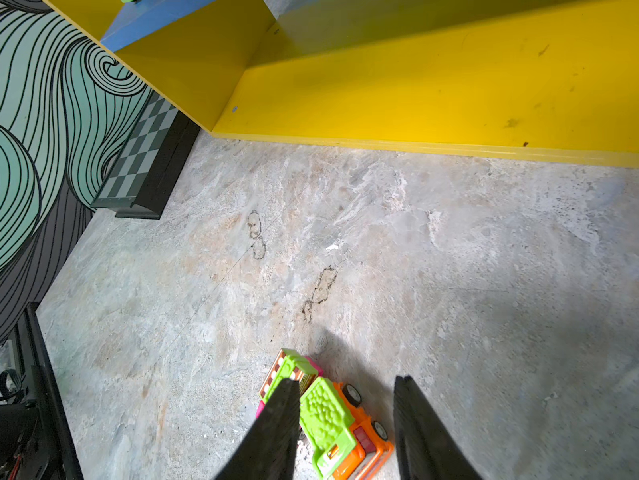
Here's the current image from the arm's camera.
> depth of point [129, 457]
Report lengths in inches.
~10.3 inches
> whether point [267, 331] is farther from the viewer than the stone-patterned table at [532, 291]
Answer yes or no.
yes
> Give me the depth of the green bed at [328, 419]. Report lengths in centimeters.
~14.2 centimeters
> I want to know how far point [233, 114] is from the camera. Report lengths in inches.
~14.3 inches
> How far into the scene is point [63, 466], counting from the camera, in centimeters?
~31.1 centimeters
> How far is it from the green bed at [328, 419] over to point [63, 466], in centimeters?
~35.0 centimeters
